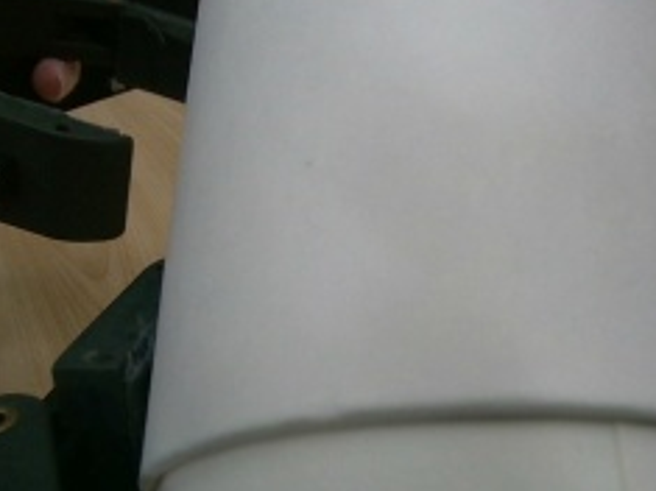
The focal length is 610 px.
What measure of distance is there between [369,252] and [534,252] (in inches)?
0.60

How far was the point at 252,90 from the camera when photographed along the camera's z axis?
0.225 ft

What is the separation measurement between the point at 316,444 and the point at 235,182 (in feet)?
0.096

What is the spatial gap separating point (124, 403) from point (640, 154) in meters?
0.065

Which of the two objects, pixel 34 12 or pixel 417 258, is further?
pixel 34 12

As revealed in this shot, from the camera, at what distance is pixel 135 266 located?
289mm

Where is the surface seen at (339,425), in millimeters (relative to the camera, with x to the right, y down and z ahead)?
(1, 15, 51)

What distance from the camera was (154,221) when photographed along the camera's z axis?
317mm

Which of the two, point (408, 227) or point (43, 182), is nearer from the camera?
point (408, 227)

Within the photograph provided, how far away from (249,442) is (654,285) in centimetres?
4.0

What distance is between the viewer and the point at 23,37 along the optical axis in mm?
178

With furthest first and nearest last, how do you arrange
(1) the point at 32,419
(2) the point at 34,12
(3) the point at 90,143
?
(2) the point at 34,12 → (3) the point at 90,143 → (1) the point at 32,419

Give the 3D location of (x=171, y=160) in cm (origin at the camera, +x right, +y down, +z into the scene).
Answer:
(-9.2, -5.0, 36.9)

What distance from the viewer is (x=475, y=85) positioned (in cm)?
5.8

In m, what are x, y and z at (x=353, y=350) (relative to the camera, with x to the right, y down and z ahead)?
(0.002, 0.009, 0.053)

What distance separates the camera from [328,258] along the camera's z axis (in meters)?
0.057

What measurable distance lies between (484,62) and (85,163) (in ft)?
0.262

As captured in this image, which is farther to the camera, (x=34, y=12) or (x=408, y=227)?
(x=34, y=12)

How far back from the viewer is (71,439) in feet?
0.260

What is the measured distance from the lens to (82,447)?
0.080m

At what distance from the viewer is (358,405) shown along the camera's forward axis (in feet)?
0.167

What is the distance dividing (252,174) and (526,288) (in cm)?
3.0

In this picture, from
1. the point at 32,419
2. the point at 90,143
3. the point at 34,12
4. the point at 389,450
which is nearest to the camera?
the point at 389,450
